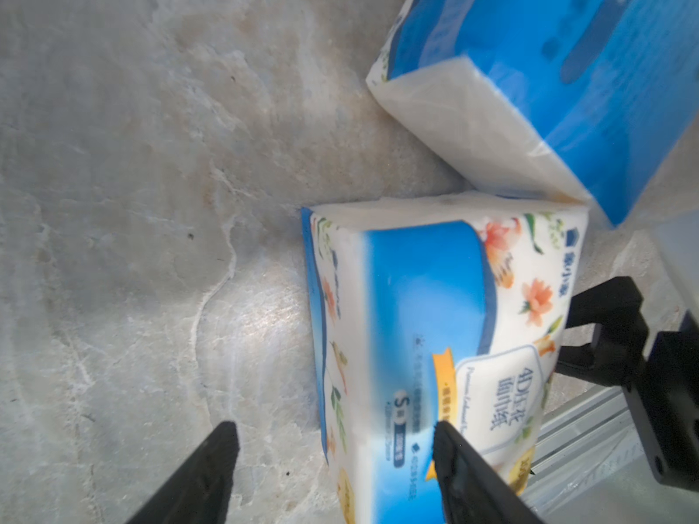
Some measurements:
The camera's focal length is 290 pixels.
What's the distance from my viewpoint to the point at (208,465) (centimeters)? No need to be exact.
7cm
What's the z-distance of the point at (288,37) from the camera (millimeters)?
114mm
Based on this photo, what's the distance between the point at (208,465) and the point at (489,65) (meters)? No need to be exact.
0.12m
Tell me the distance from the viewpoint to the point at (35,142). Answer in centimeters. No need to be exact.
10cm
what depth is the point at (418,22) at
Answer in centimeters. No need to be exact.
9cm
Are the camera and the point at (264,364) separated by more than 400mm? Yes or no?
no
